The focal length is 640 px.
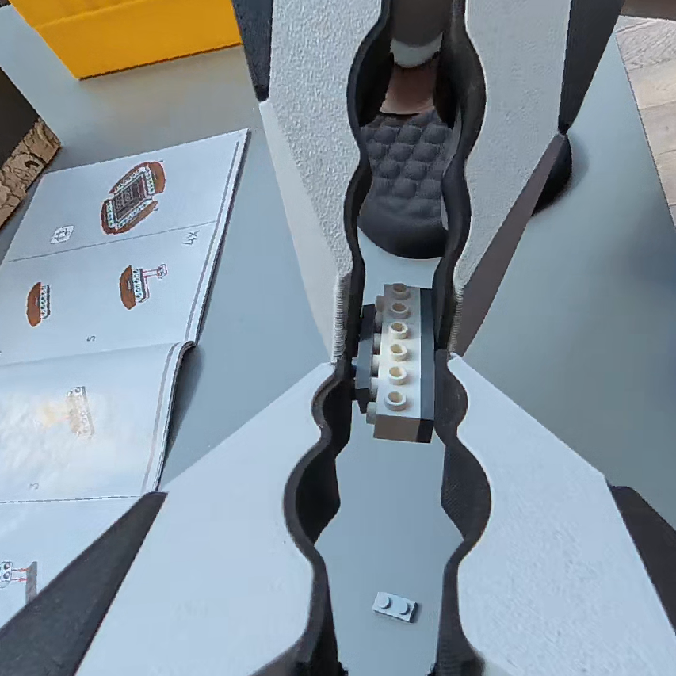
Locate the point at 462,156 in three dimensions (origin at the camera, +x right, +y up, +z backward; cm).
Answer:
(3.0, 4.0, -15.1)

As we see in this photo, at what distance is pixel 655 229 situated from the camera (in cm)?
31.6

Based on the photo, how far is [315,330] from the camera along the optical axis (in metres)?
0.35

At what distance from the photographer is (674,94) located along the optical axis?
58.36 inches

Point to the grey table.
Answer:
(542, 402)

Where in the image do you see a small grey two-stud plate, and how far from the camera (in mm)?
[395, 606], 237 mm

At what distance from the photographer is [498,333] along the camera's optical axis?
0.31 m

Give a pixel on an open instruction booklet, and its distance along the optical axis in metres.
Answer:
[32, 427], 0.362 metres

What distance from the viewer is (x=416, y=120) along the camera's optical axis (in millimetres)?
404

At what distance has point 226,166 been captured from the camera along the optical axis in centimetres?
47.5

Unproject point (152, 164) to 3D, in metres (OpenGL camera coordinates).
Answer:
(-0.131, 0.122, -0.508)

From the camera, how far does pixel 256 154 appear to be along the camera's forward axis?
0.47 meters

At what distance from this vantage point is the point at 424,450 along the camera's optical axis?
0.28 m

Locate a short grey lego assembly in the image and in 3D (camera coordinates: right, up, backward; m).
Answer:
(400, 361), at (0.016, -0.007, -0.146)
